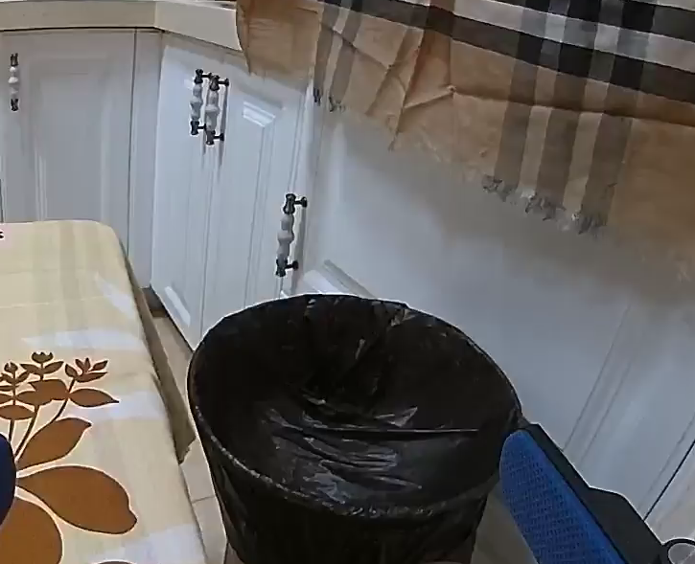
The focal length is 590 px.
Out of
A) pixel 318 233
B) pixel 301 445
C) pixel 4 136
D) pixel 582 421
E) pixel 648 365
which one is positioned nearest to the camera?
pixel 648 365

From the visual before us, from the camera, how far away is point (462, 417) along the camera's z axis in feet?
1.73

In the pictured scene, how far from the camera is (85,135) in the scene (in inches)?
45.04

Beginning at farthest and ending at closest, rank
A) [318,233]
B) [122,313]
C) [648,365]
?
[318,233] > [648,365] > [122,313]

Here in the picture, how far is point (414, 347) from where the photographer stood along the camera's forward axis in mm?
581

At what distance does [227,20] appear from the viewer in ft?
2.69

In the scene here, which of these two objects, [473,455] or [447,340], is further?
[447,340]

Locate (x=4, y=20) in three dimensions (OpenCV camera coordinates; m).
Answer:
(-0.643, -0.508, 0.913)

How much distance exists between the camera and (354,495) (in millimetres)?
487

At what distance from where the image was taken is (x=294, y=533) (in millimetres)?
378

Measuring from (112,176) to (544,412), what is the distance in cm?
106.3

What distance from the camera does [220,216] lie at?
1.00 m

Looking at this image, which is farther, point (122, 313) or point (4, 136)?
point (4, 136)

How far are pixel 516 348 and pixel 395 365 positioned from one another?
0.13 m

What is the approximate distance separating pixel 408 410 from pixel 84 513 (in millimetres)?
401

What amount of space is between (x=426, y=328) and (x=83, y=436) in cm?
37.1

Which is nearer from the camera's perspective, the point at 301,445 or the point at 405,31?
the point at 405,31

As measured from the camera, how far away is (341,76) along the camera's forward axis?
579mm

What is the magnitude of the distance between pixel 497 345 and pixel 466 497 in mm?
196

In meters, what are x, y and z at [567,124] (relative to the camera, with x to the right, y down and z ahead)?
(0.160, -0.111, 0.394)

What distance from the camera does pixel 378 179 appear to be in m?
0.65

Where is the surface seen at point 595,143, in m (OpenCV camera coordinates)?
(0.176, -0.094, 0.380)

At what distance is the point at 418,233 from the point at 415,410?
0.18 metres
